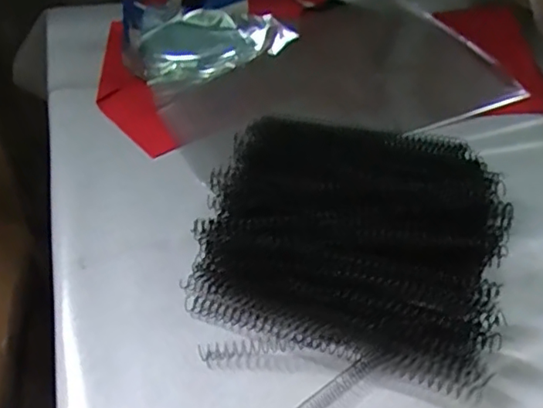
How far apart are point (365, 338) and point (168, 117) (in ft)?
1.061

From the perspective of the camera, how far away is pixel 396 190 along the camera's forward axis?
0.472 m

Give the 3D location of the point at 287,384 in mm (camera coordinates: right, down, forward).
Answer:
(11, 124, 401)

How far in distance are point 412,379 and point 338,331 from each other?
5.9cm

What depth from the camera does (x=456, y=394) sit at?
1.297 feet

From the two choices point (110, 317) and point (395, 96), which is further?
point (395, 96)

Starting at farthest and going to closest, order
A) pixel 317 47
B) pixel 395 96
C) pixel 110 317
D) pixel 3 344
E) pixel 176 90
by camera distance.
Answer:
pixel 395 96 > pixel 317 47 > pixel 176 90 > pixel 3 344 > pixel 110 317

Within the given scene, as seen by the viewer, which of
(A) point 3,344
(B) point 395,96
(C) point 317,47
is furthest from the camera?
(B) point 395,96

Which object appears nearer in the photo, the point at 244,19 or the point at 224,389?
the point at 224,389

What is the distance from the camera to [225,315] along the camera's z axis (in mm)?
437

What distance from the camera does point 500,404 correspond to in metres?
0.394

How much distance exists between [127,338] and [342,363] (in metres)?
0.155

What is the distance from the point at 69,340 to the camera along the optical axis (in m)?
0.418

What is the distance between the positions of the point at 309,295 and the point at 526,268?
182mm

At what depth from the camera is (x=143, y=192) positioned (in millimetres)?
531

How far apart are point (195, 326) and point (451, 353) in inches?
7.19

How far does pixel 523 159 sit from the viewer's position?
23.42 inches

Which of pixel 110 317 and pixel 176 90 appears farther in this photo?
pixel 176 90

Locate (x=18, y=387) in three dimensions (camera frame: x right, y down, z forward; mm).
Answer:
(-231, 167, 530)

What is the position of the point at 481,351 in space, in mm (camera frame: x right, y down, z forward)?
(147, 103, 410)

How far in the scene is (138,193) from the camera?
529 millimetres

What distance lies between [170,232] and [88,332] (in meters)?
0.113

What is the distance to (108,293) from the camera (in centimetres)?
45.1
